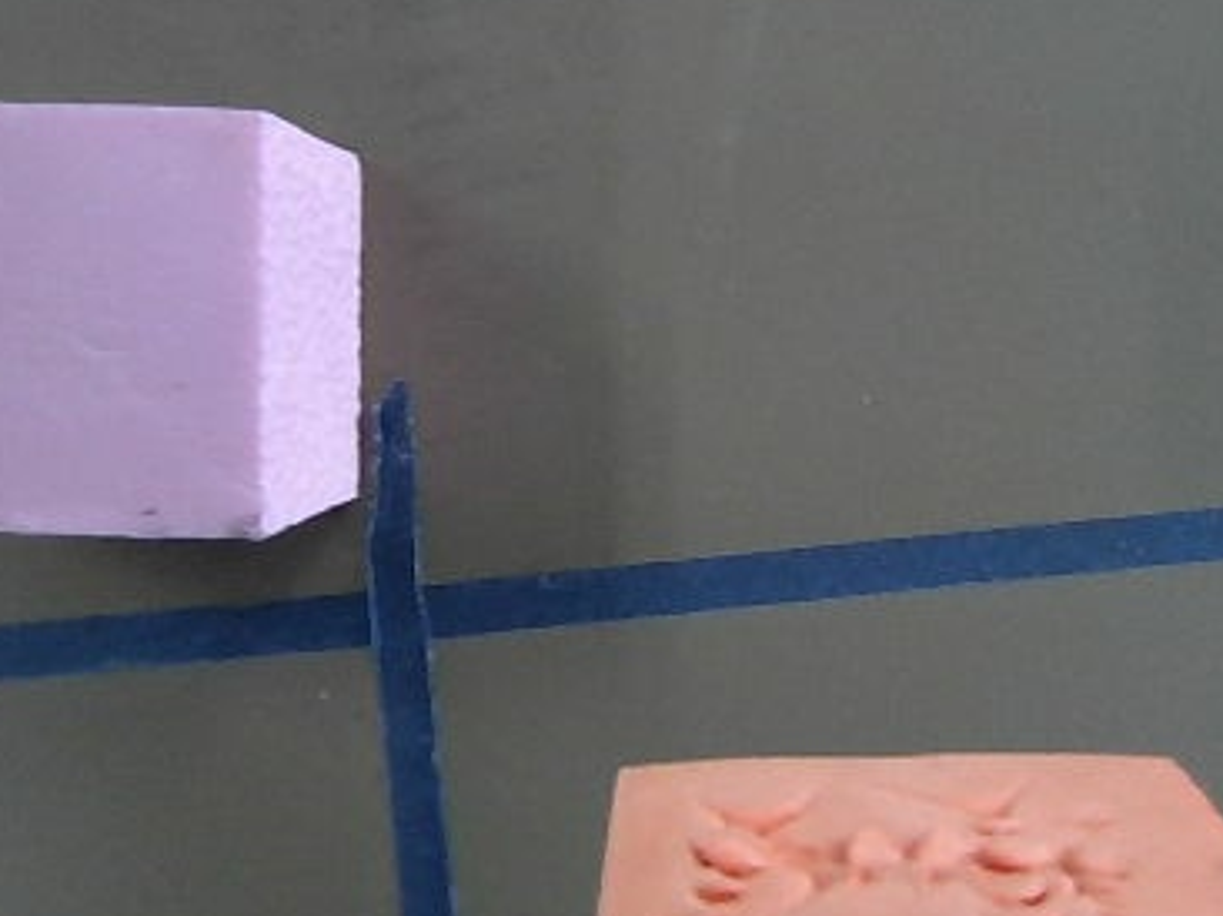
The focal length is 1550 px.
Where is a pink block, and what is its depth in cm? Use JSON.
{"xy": [78, 312], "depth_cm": 21.6}
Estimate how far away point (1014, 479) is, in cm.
28.7
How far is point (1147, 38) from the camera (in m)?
0.29
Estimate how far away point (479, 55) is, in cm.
28.0
